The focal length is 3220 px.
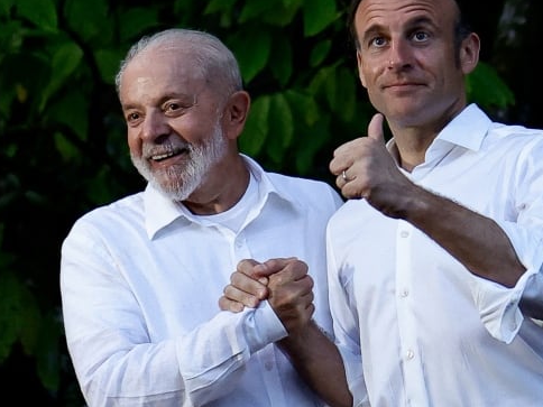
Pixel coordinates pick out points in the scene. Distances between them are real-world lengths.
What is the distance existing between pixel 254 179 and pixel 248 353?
97 centimetres

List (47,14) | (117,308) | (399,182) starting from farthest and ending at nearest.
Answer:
1. (47,14)
2. (117,308)
3. (399,182)

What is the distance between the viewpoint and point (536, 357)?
20.0ft

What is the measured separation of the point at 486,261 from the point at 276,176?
190 cm

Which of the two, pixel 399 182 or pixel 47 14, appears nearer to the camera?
pixel 399 182

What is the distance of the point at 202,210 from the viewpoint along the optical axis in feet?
23.4

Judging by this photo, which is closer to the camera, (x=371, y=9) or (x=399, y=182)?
(x=399, y=182)

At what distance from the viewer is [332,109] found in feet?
28.2

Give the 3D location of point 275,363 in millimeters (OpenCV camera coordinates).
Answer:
(8, 340, 6832)

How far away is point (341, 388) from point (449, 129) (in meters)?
0.60

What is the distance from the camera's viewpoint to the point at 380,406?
20.7 feet

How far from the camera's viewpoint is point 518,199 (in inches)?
241

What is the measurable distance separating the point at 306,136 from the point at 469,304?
2.48 metres

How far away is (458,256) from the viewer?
5.58 m

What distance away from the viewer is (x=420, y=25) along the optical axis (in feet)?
21.7

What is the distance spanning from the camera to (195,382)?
6.37 meters

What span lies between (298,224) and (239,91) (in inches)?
14.4

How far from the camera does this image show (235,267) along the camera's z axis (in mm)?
6951

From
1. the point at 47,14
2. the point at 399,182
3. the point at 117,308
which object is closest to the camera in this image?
the point at 399,182

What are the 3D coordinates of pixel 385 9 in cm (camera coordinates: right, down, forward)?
(23, -40, 664)

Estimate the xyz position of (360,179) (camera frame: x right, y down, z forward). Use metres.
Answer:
(0.15, -0.04, 5.48)

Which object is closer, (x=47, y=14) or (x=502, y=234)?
(x=502, y=234)

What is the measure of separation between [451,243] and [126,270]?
1398mm
